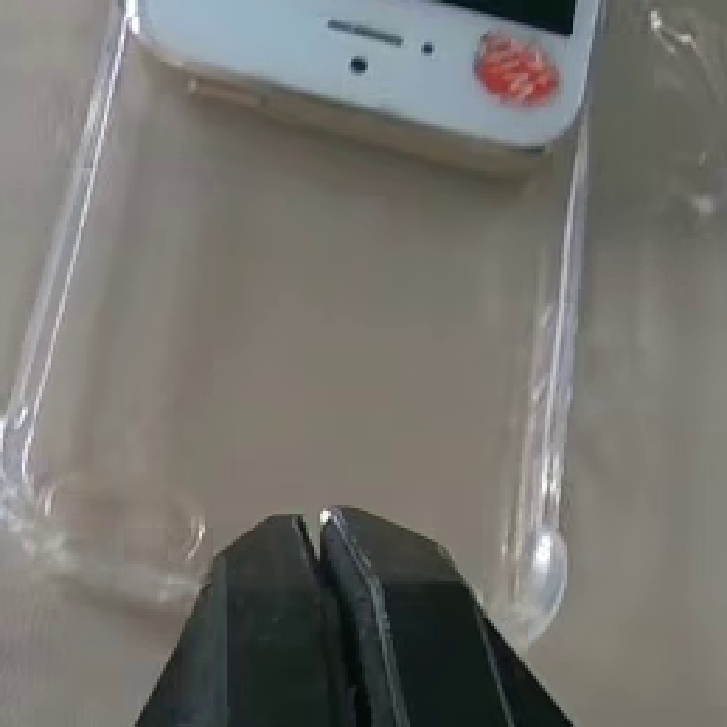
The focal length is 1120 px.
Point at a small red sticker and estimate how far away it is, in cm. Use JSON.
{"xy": [515, 74], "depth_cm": 13.7}
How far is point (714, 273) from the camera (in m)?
0.147
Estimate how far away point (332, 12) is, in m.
0.137
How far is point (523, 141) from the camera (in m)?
0.135
